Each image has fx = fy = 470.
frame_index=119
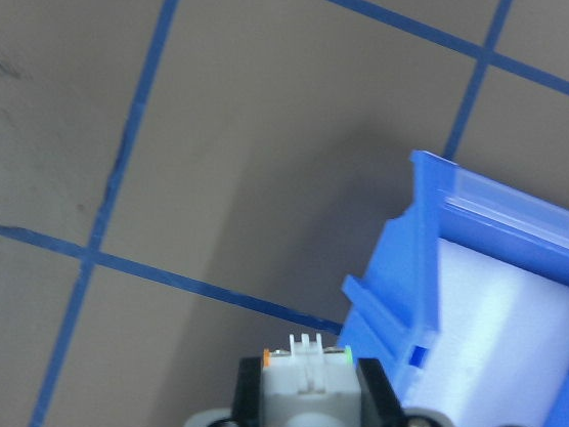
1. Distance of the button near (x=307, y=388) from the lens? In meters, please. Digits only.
0.148
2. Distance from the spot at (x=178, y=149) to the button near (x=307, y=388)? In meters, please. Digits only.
0.239
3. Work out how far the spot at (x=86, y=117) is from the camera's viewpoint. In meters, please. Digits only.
0.336
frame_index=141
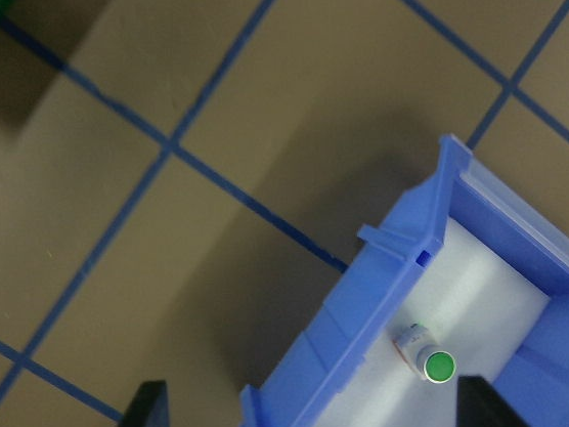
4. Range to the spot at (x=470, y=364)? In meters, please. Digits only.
0.466
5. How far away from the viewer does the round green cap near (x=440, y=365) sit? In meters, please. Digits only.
0.421
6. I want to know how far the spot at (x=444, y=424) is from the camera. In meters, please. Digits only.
0.473
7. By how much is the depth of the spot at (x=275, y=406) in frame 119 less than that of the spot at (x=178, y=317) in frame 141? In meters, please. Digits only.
0.300
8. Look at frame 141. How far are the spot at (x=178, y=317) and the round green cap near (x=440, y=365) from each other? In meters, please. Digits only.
0.241
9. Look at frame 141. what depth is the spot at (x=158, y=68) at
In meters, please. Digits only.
0.421
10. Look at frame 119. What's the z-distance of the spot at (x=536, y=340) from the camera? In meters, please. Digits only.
0.377
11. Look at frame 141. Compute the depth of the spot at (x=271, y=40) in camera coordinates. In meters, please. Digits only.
0.432
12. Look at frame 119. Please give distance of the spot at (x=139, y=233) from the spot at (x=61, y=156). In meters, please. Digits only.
0.078
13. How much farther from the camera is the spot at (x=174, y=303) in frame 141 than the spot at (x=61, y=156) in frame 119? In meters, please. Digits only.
0.106
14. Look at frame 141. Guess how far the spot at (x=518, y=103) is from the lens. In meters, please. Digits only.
0.470
